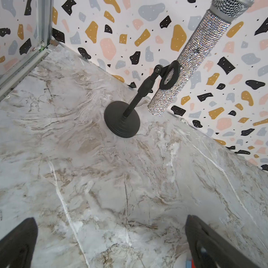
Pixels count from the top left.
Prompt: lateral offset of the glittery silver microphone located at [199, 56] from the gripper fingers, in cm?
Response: 14.6 to the right

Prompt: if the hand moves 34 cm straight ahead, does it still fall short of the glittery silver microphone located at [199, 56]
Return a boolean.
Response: False

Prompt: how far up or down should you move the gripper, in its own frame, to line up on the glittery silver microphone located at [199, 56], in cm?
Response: 9.3 up

